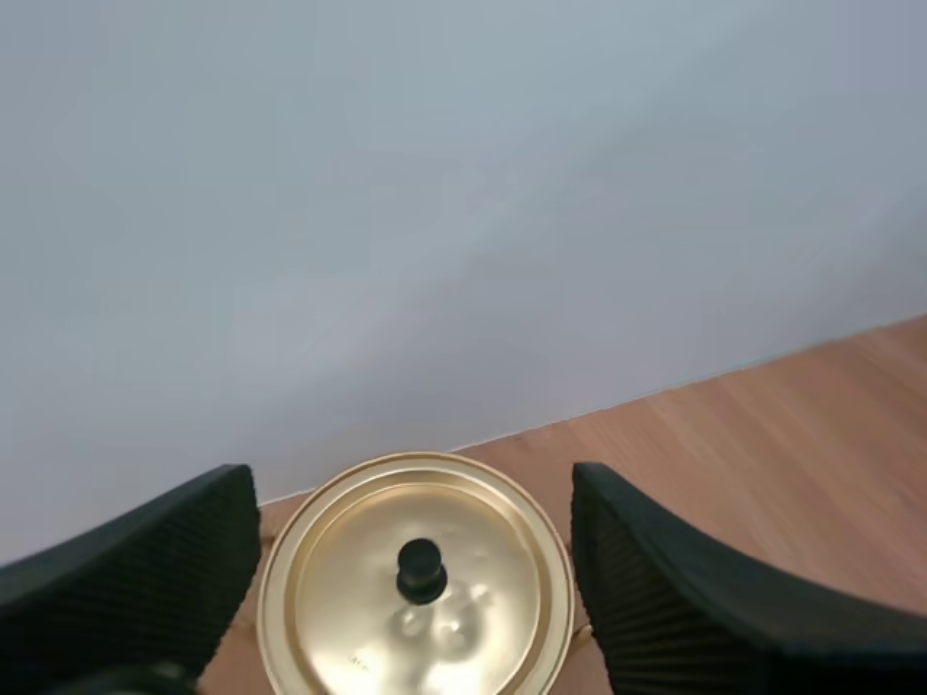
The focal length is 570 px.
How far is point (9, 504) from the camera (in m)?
0.328
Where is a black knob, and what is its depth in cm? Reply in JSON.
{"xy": [419, 569], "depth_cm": 28.8}
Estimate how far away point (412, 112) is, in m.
0.264
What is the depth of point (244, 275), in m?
0.287
